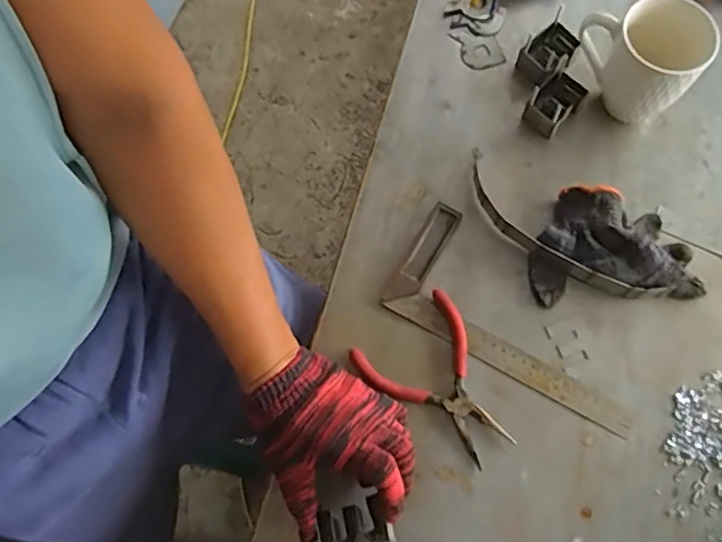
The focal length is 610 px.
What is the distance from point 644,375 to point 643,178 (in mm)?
201

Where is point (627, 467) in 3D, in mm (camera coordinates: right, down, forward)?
(232, 171, 504)

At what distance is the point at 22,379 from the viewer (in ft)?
1.322

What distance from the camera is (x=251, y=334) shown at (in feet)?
1.565

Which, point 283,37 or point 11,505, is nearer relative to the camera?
point 11,505

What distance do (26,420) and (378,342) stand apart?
0.276 m

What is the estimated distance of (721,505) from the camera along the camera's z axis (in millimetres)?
487

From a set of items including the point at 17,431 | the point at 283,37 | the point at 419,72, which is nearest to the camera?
the point at 17,431

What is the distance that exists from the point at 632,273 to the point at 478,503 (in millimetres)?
243

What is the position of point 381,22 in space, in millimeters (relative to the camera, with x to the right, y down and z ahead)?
(58, -631, 1553)

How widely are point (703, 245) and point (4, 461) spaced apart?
24.28 inches

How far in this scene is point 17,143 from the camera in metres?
0.316

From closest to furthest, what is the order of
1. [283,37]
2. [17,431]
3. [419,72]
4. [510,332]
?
[17,431] < [510,332] < [419,72] < [283,37]

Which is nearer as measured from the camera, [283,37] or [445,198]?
[445,198]

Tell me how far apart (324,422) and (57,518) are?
23.3cm

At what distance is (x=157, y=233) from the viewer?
0.445 m

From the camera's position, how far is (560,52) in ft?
1.928

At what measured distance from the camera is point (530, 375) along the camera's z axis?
0.531 meters

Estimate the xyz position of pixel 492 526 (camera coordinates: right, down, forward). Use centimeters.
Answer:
(11.1, 21.3, 49.7)

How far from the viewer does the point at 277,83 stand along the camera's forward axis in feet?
4.987

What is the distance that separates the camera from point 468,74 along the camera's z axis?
2.073 feet

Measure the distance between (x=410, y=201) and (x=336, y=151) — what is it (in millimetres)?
895

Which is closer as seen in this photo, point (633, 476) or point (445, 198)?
point (633, 476)
